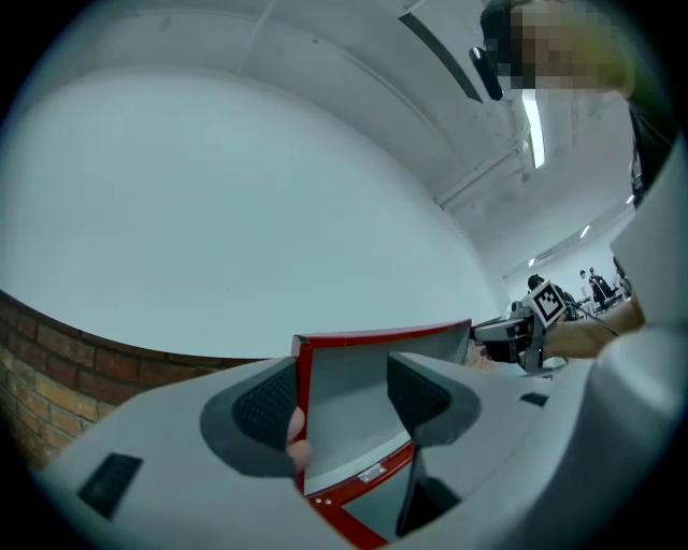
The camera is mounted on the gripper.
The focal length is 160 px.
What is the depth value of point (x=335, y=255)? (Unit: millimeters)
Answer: Its depth is about 393 mm.
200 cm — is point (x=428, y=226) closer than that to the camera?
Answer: yes
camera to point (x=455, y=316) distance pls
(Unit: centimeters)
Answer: Its depth is about 69.0 cm.
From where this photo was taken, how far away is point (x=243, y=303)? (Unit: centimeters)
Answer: I'd say 23.2 cm.
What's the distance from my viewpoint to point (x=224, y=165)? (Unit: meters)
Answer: Somewhere near 0.302 m.
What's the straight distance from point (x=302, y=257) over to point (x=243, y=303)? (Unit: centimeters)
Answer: About 15.0 cm.
